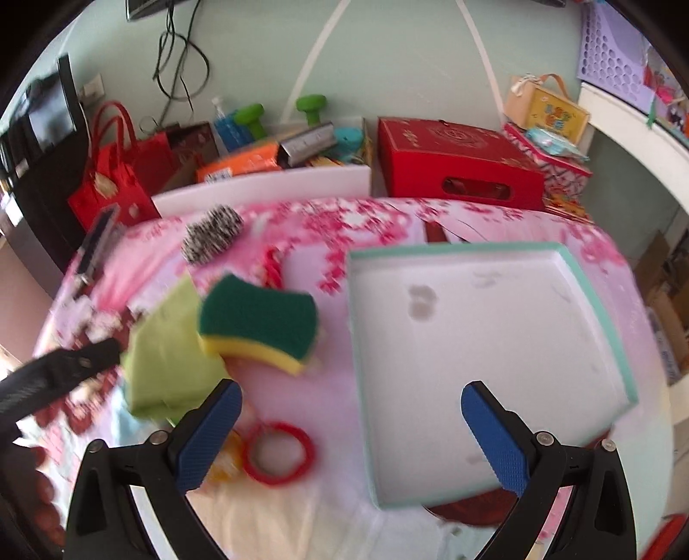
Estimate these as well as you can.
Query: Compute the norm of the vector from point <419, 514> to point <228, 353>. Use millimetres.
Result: 200
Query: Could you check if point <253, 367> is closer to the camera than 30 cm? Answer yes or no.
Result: Yes.
